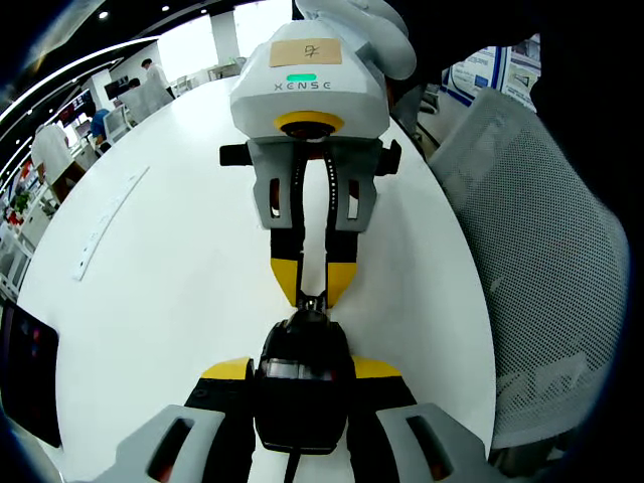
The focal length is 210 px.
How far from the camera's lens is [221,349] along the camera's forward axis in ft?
0.54

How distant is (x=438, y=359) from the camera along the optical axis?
150 millimetres

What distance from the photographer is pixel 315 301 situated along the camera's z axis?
0.18 m

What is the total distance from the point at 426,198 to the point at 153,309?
370mm

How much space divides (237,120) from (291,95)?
3.3cm

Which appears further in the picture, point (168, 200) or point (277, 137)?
point (168, 200)

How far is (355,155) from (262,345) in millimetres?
161

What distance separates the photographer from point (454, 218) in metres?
0.24

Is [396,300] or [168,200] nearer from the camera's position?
[396,300]

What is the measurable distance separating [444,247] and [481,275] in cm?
8.1

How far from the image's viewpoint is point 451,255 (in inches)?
8.29

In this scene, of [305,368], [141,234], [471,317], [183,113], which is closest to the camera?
[305,368]

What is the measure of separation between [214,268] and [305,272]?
95 millimetres

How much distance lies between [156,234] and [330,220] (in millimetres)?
246

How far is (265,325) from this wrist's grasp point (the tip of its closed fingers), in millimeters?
74

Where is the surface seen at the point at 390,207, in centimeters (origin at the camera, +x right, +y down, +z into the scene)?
(10.2, -6.0, 25.1)

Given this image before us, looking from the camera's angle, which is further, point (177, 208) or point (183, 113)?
point (183, 113)

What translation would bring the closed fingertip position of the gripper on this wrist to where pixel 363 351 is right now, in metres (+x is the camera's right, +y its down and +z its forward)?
(0.041, 0.021, 0.046)

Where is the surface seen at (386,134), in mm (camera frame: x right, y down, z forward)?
(161, -252, 374)

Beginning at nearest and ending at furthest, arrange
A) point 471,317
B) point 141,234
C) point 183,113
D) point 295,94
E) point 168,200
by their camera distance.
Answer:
point 295,94 < point 471,317 < point 141,234 < point 168,200 < point 183,113

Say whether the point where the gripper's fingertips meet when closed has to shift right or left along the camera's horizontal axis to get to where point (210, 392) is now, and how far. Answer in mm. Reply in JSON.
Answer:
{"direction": "left", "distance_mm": 42}

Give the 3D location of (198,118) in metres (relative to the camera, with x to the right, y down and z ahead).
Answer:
(-0.361, -0.446, 0.523)

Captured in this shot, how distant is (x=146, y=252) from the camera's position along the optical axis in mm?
225

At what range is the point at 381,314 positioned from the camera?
7.03 inches

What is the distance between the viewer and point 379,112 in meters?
0.07

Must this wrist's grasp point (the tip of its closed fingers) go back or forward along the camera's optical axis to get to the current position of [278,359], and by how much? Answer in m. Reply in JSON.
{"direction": "back", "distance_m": 0.028}

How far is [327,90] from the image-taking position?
5.8 cm
